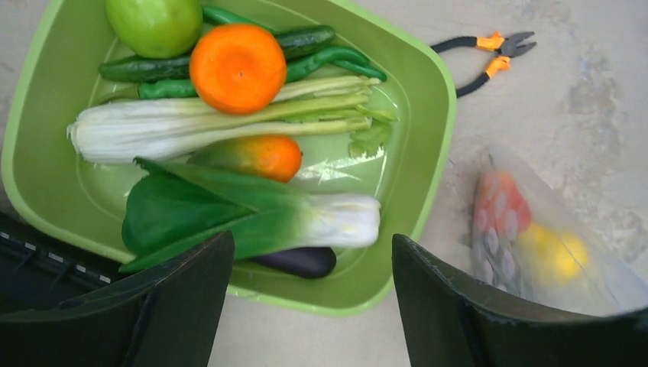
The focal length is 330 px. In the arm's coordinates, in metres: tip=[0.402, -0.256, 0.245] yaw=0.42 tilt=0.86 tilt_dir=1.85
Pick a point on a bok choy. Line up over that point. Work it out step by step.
Bok choy: at (192, 202)
Going straight down, the gripper lands at: (292, 214)
Gap right in the picture ≈ -0.075 m
Gap up in the picture ≈ 0.012 m
Picture right, in the arm's axes = (cos(yaw), sin(yaw)) = (cos(0.42), sin(0.42)) = (0.913, 0.408)
Picture up, in the arm's axes = (-sin(yaw), cos(yaw)) = (-0.408, 0.913)
Move = gap right × picture right + gap up × picture up = -0.075 × (0.913, 0.408) + 0.012 × (-0.408, 0.913) = (-0.073, -0.020) m
Goal = tip + move = (0.402, -0.256) + (-0.073, -0.020) = (0.329, -0.276) m
Length of the move = √((-0.073)² + (-0.020)²) = 0.076 m
Already lined up (within 0.02 m)? 0.076 ≥ 0.02, so no
